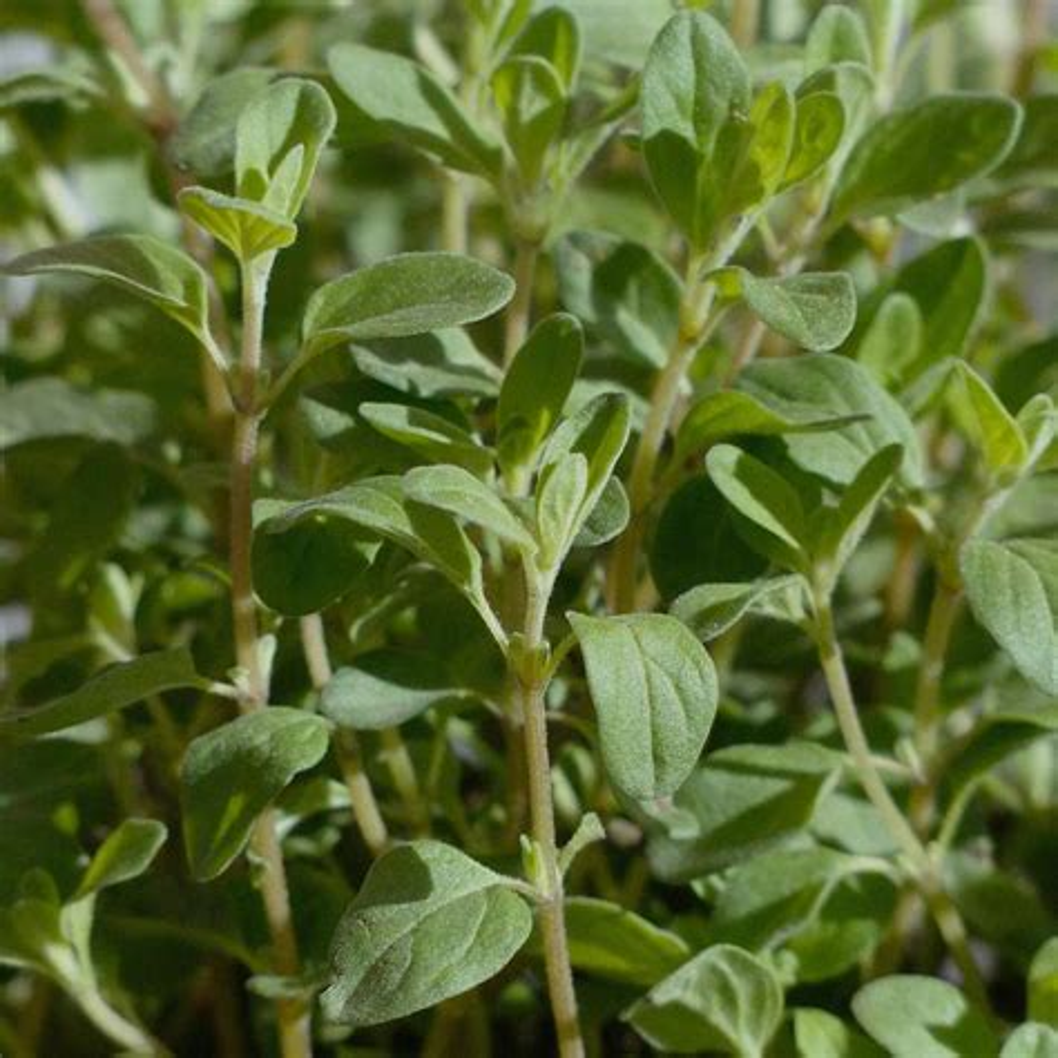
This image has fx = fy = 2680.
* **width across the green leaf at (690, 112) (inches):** 0.2
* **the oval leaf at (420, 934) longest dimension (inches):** 0.5
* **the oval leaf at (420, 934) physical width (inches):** 0.3
